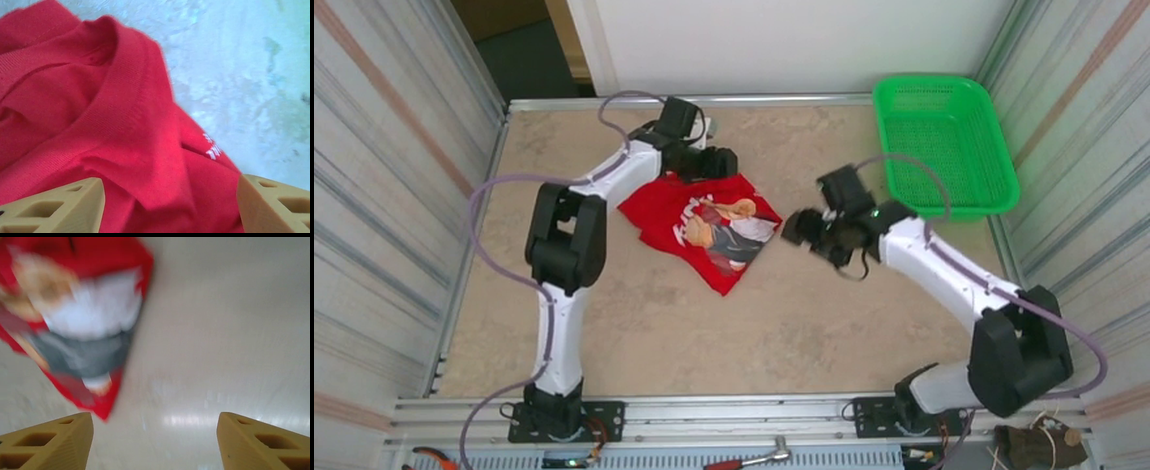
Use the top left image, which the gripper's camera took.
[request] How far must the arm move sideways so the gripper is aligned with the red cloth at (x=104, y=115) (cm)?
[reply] 3.6 cm to the left.
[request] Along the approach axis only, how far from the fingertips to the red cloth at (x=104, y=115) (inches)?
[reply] Approx. 1.4 in.
